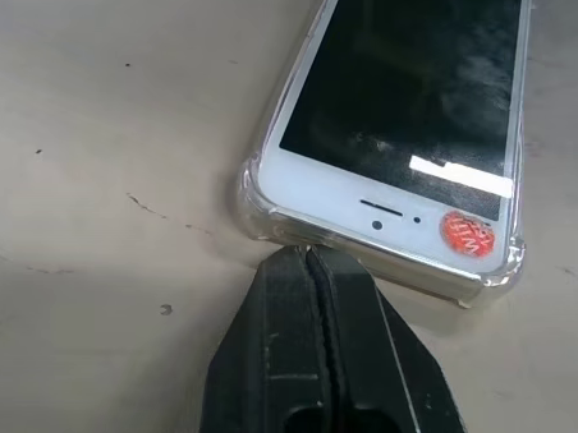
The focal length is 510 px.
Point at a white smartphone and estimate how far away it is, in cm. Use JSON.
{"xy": [413, 104], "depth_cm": 12.1}
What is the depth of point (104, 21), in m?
0.131
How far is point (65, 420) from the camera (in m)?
0.087
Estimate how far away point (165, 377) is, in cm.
9.2
